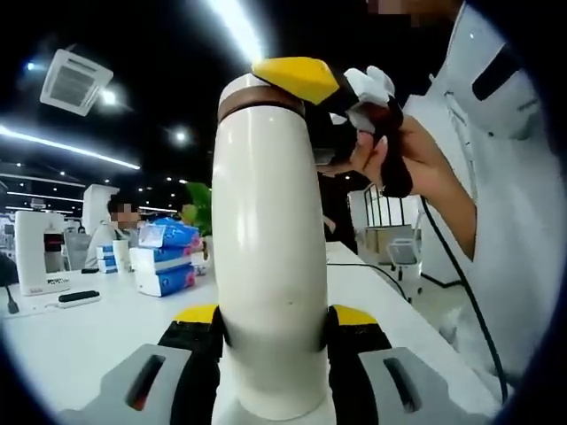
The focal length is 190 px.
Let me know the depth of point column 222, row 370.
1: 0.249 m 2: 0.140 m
2
